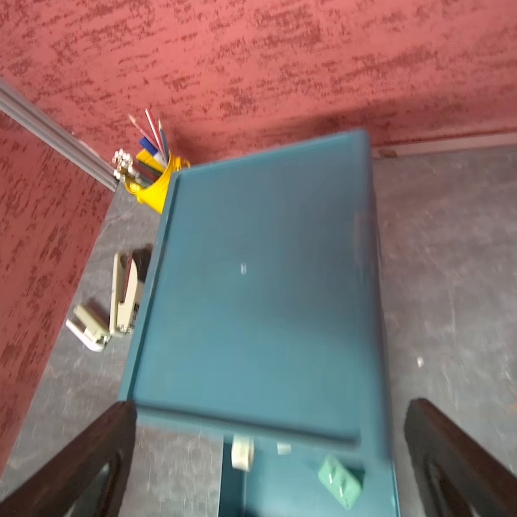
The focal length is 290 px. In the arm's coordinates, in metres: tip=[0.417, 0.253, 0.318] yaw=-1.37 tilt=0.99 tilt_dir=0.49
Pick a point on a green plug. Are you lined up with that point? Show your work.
Green plug: pixel (338, 480)
Where the gripper would land, going straight down: (324, 415)
Offset right in the image ≈ -0.031 m, ignoring height (the point only appears right of the landing spot because of the viewpoint)
Offset up in the image ≈ -0.055 m
Image right, in the arm's axes = (cos(yaw), sin(yaw)) = (cos(-1.37), sin(-1.37)) = (0.199, -0.980)
Image up, in the arm's axes = (-sin(yaw), cos(yaw)) = (0.980, 0.199)
Move = offset right · image right + offset up · image up = -0.031 · (0.199, -0.980) + (-0.055) · (0.980, 0.199) = (-0.060, 0.019) m
Target = tip + move = (0.417, 0.253) + (-0.060, 0.019) = (0.357, 0.272) m
Distance to move = √((-0.060)² + 0.019²) = 0.063 m
Lined up (within 0.02 m)? 0.063 ≥ 0.02, so no
